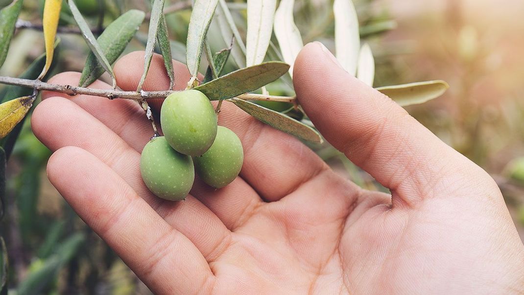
Before I do anything, I need to know how wide the green olive seen at [188, 122] is. Give it in millimeters. Reply in plain English.
17 mm or so.
Before I do anything, I need to know how wide the olive cluster is. Give it in millimeters. Reply in plain English.
31 mm or so.
Before I do anything, I need to know how wide the green leaf seen at [244, 80] is. Give it in millimeters. Reply in plain English.
7 mm or so.
In this picture, how far from the camera is the green leaf seen at [244, 80]? Give it in millimeters. Reply in plain English.
It's about 194 mm away.
